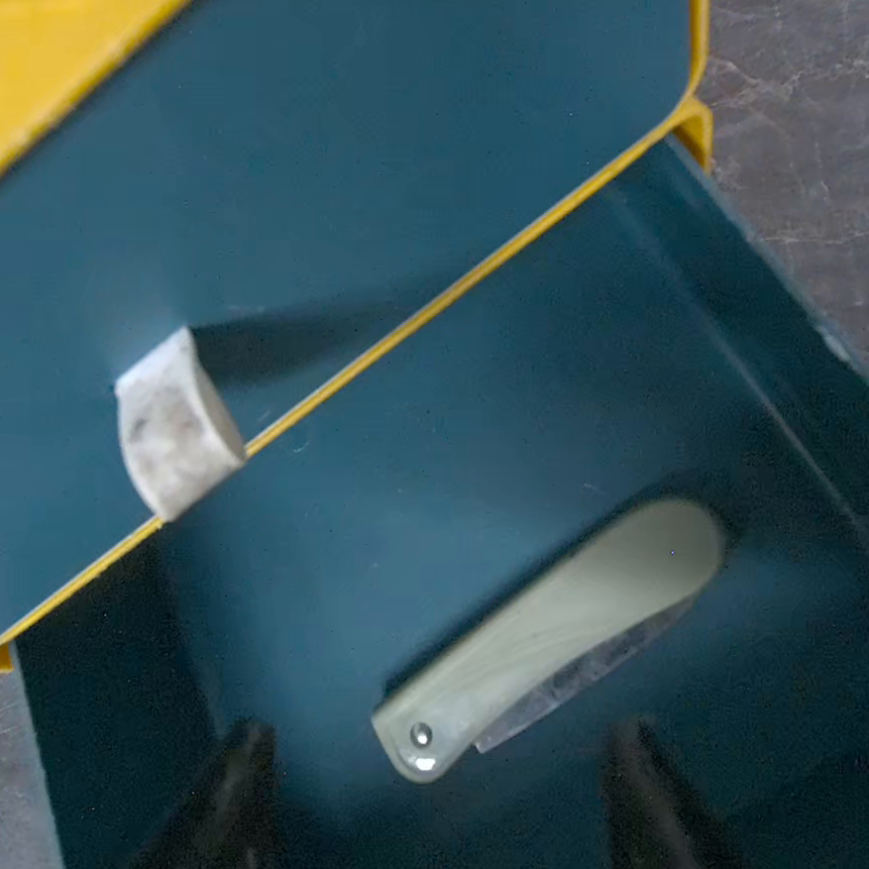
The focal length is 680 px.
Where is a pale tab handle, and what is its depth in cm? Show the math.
Pixel: (181, 423)
Edge pixels: (138, 360), (205, 495)
Span in pixels = √((205 - 138)² + (495 - 360)²) = 151 px
Physical span ≈ 2.0 cm
Distance = focal length × physical span / span in pixels = 680 × 2.0 / 151 = 9.0 cm
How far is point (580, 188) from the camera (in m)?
0.118
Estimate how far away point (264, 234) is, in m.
0.087
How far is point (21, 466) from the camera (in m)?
0.099
